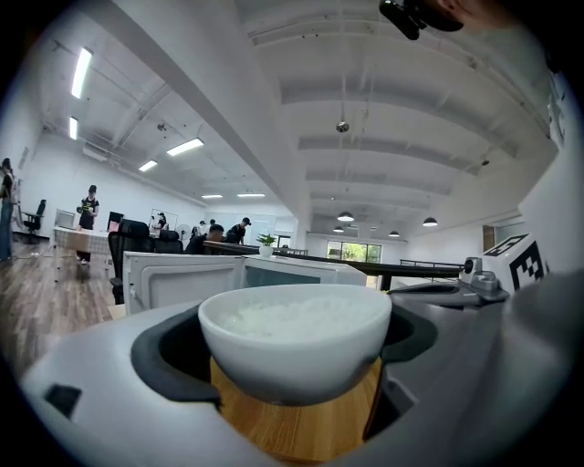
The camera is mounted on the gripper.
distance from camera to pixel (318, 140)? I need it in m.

approximately 2.97 m

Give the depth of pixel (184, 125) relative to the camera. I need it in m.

approximately 2.22 m

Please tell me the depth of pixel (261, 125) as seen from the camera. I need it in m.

approximately 1.59 m

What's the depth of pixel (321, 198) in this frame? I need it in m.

approximately 5.58 m

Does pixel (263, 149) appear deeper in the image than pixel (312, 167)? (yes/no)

no

